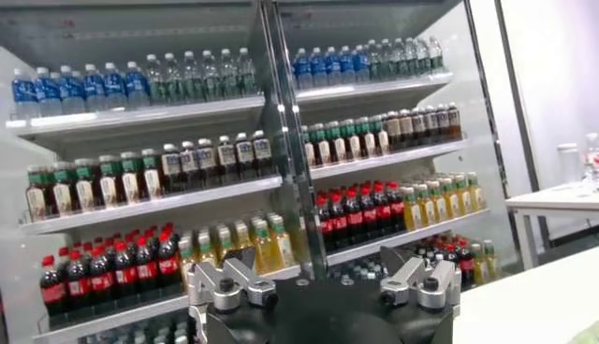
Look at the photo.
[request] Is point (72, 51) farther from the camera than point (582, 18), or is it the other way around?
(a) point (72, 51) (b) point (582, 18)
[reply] b
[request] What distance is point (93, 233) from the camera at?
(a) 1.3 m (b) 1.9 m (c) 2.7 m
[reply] a
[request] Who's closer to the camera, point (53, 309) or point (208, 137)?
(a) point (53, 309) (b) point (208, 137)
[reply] a
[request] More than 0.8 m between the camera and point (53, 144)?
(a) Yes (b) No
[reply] a
